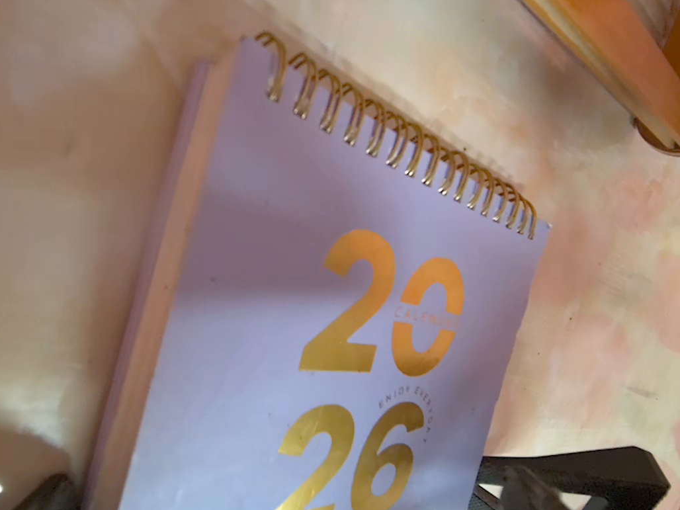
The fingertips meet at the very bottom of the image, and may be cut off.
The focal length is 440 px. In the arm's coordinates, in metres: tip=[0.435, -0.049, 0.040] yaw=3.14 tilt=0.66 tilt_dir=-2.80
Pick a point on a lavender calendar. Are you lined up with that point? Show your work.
Lavender calendar: at (313, 374)
Spot straight below the gripper: (229, 432)
Offset right in the image ~ 0.027 m
Offset up in the image ~ 0.006 m
Image right, in the arm's axes = (cos(yaw), sin(yaw)) = (cos(3.14), sin(3.14)) = (-1.000, 0.002)
Image up, in the arm's axes = (-sin(yaw), cos(yaw)) = (-0.002, -1.000)
Move = offset right * image right + offset up * image up = 0.027 * (-1.000, 0.002) + 0.006 * (-0.002, -1.000) = (-0.027, -0.006) m
Target = tip + move = (0.435, -0.049) + (-0.027, -0.006) = (0.408, -0.055) m
Length of the move = sqrt((-0.027)**2 + (-0.006)**2) = 0.028 m
Lined up (within 0.02 m)? 0.028 >= 0.02, so no
